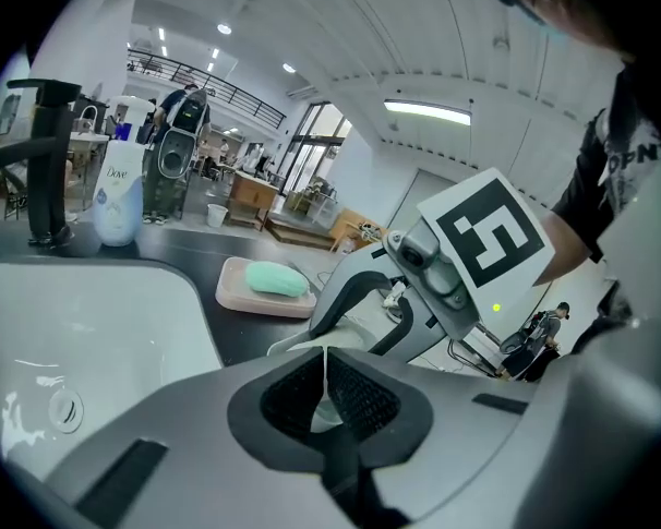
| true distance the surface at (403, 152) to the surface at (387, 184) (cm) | 88 |
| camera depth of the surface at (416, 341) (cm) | 11 |
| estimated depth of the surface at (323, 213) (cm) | 418 |
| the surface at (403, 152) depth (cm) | 323 |
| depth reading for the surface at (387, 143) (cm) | 341 |
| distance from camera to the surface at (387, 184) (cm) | 353 |
